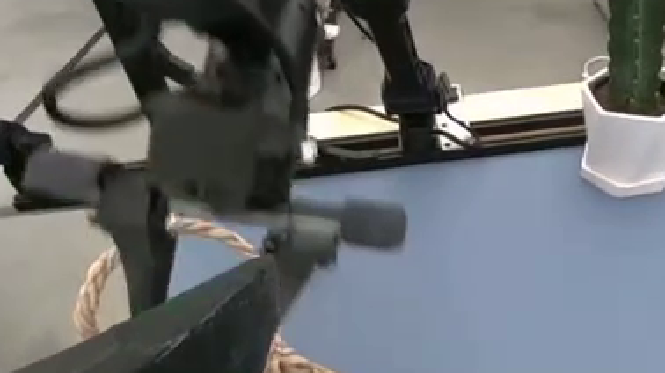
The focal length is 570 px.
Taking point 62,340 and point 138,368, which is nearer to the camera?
point 138,368

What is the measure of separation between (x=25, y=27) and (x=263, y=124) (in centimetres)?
437.0

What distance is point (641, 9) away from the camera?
0.595m

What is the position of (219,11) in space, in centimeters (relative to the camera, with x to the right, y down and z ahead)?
(-4.7, -7.5, 25.3)

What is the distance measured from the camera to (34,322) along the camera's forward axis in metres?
1.994

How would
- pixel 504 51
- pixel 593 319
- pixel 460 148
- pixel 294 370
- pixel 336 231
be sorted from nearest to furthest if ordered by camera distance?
pixel 336 231
pixel 294 370
pixel 593 319
pixel 460 148
pixel 504 51

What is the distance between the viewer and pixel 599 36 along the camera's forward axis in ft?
9.318

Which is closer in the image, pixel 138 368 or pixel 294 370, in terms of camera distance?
pixel 138 368

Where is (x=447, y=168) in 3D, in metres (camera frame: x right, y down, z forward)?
(0.179, -0.028, 0.859)

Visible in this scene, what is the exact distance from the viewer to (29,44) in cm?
379.9

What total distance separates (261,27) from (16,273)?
2240mm

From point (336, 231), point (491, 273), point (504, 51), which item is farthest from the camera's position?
point (504, 51)

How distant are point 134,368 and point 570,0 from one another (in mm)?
3674

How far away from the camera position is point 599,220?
0.713 metres

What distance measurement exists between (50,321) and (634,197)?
186.1 cm

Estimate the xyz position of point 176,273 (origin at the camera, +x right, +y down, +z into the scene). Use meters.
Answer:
(-0.200, 0.115, 0.793)

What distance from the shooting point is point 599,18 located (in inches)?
118.15

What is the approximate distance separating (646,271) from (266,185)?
1.833ft

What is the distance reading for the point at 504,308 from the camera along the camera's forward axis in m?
0.639

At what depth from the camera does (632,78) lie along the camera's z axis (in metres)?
0.653

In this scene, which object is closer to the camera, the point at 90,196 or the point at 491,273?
the point at 90,196

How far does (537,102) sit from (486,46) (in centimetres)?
216.3

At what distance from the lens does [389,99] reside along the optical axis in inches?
31.72
